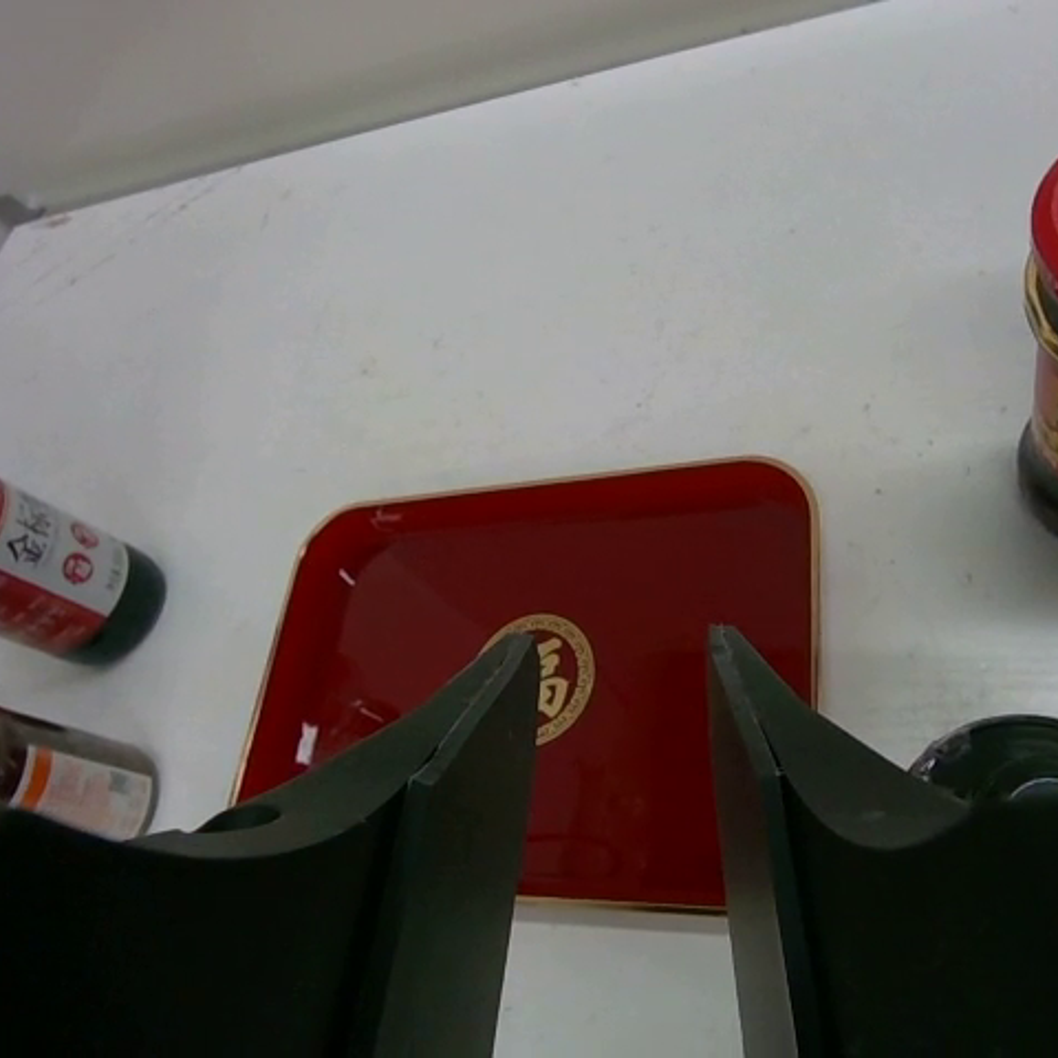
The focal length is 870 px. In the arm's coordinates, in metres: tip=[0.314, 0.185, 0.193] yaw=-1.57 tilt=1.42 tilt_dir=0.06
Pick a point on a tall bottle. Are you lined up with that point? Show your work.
Tall bottle: at (31, 574)
Going straight down, the gripper lands at: (814, 842)
Error right in the image: about -0.327 m
Error up in the image: about 0.125 m
Image right, in the arm's axes = (cos(yaw), sin(yaw)) = (cos(-1.57), sin(-1.57)) = (0.001, -1.000)
Image up, in the arm's axes = (-sin(yaw), cos(yaw)) = (1.000, 0.001)
Move = error right * image right + error up * image up = -0.327 * (0.001, -1.000) + 0.125 * (1.000, 0.001) = (0.125, 0.327) m
Goal = tip + move = (0.314, 0.185) + (0.125, 0.327) = (0.439, 0.512) m
Length of the move = sqrt(0.125^2 + 0.327^2) = 0.350 m
Lined up (within 0.02 m)? 0.350 >= 0.02, so no
